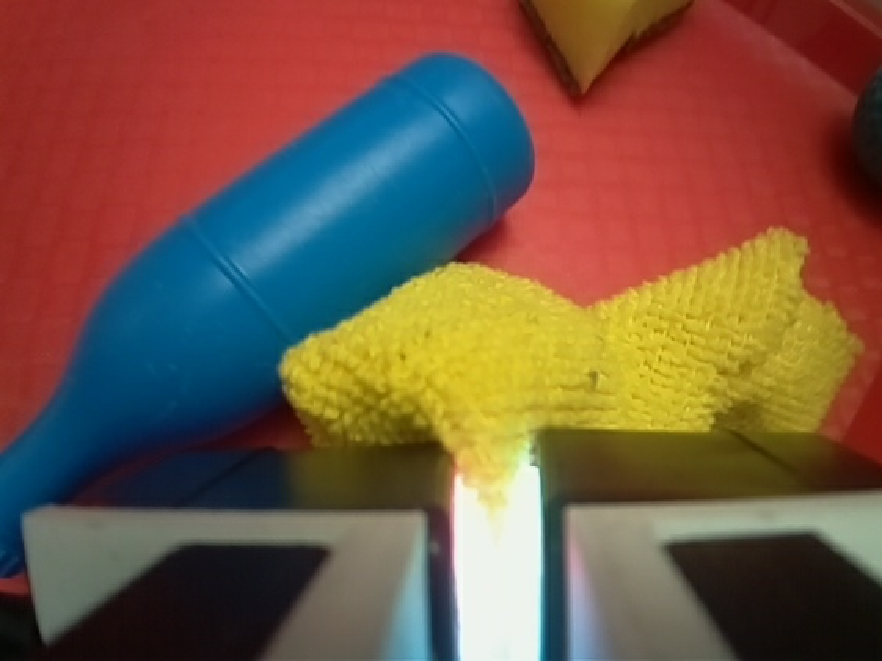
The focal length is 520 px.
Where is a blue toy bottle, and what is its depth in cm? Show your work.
Location: (380, 193)
Edge pixels: (168, 231), (277, 363)
Apparent span = sqrt((277 - 168)**2 + (363 - 231)**2) = 171 px
Real span ~ 2.6 cm
Depth = focal length * real span / apparent span = 520 * 2.6 / 171 = 7.9 cm
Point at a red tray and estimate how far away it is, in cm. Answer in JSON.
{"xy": [174, 40], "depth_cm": 12.7}
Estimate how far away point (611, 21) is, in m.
0.117
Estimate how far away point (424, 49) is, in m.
0.135
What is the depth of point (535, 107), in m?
0.132
